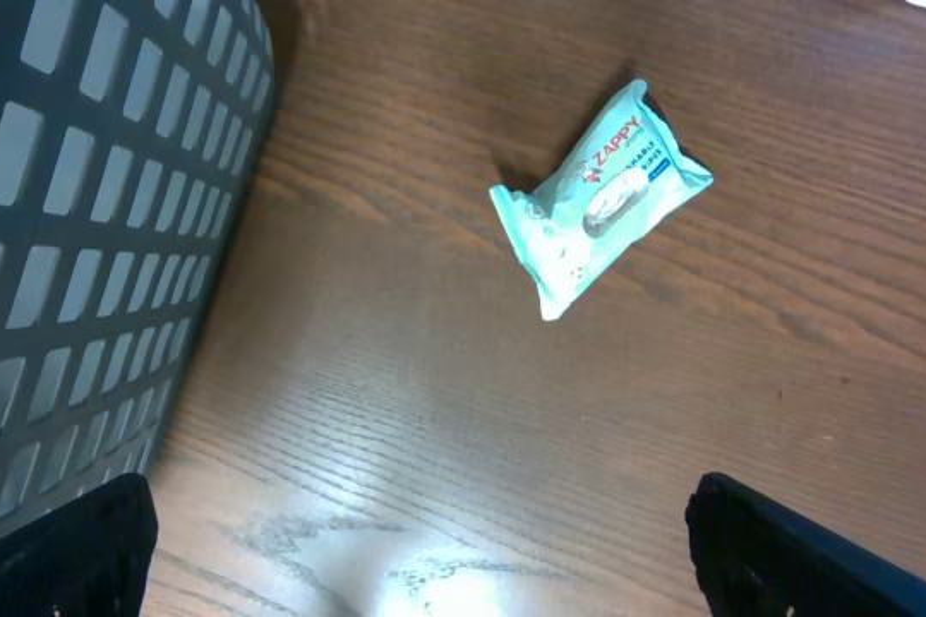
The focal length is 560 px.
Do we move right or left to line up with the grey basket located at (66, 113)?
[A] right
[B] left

B

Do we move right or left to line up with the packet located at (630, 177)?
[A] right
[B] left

A

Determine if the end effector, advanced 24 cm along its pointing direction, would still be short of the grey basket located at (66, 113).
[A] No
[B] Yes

A

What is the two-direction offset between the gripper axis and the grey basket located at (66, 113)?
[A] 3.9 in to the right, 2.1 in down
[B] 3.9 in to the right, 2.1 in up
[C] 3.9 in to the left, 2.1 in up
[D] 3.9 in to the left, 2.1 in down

C

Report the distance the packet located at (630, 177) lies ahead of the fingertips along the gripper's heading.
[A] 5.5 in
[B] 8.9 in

B

